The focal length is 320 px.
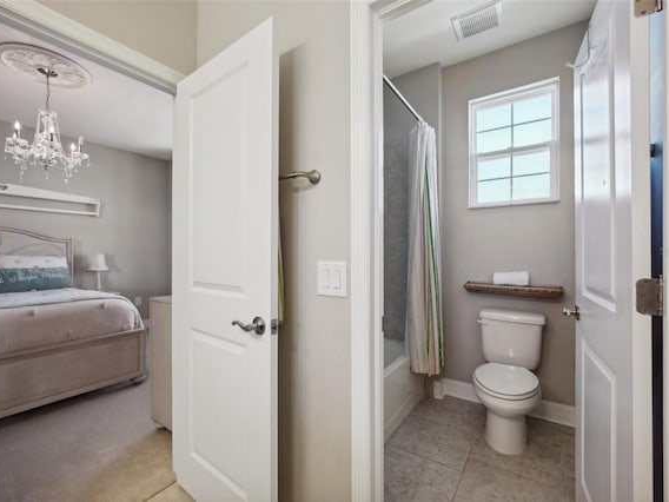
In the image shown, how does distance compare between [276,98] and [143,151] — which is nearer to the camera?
[276,98]

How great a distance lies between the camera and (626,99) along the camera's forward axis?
0.88m

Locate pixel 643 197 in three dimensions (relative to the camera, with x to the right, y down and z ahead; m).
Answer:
(0.77, -0.13, 0.82)

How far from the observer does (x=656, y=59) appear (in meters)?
0.86

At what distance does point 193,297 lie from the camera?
1.44 meters

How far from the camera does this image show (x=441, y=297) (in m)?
2.58

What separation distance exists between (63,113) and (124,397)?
3.16 meters

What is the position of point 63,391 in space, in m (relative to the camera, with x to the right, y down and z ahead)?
(-2.11, 1.09, 2.40)

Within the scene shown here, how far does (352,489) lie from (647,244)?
115 centimetres

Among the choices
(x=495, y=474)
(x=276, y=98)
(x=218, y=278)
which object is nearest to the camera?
(x=276, y=98)

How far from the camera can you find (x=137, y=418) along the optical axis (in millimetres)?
2272

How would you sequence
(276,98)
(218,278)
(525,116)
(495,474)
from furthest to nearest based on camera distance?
(525,116) > (495,474) > (218,278) > (276,98)

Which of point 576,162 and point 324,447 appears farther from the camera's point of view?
point 576,162

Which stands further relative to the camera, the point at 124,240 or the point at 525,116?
the point at 124,240

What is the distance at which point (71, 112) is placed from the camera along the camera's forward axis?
11.2 ft

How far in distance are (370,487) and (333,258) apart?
31.5 inches

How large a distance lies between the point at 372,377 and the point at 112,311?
2643 mm

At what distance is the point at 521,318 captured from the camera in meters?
2.20

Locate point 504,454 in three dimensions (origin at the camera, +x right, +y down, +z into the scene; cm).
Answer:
(98, 118, 188)

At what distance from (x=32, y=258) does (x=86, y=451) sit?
10.0ft

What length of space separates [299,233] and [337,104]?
0.51 meters

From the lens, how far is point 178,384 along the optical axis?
1546 mm

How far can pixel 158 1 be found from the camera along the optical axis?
1486 millimetres
